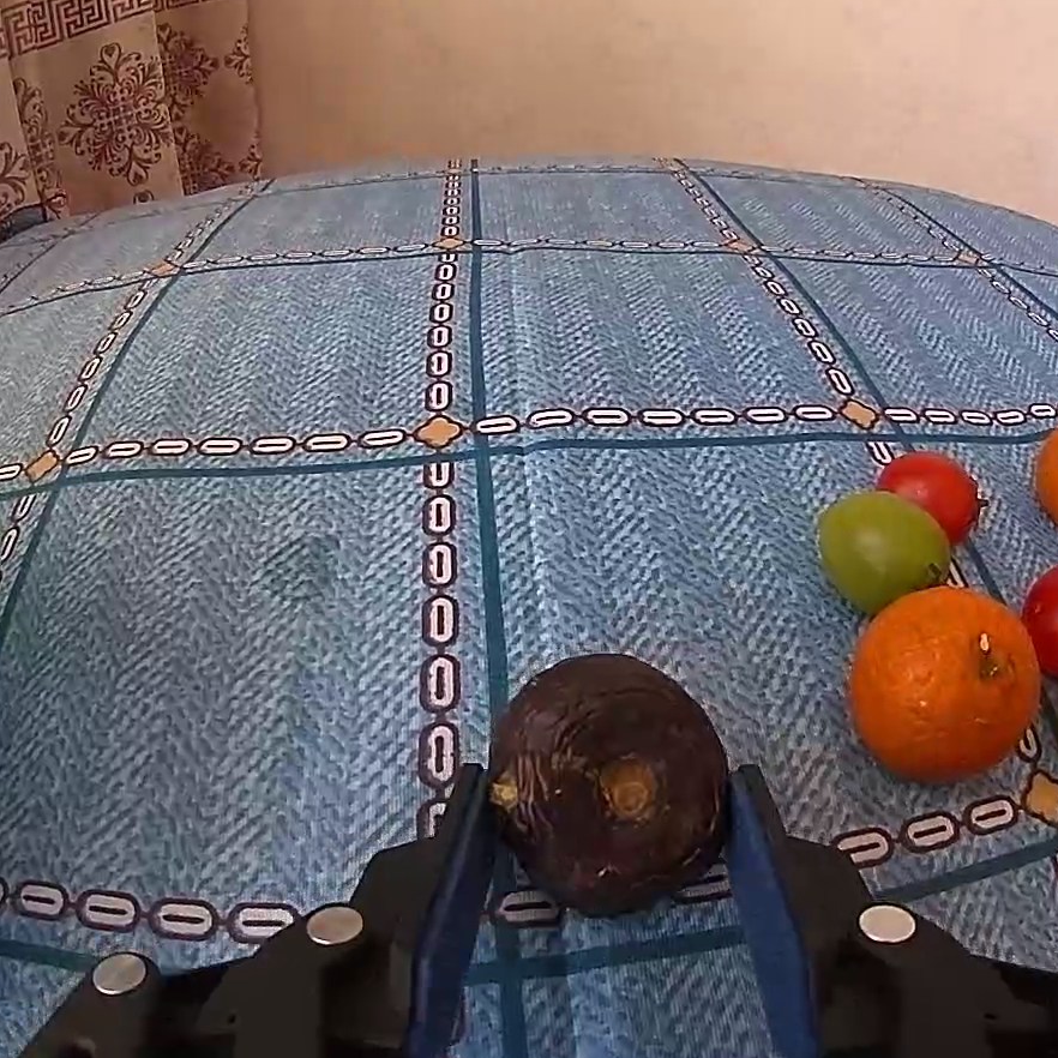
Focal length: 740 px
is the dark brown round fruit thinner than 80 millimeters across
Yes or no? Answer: Yes
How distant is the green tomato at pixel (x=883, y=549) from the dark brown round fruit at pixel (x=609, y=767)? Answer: 81 millimeters
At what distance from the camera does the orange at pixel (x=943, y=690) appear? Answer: 120 millimeters
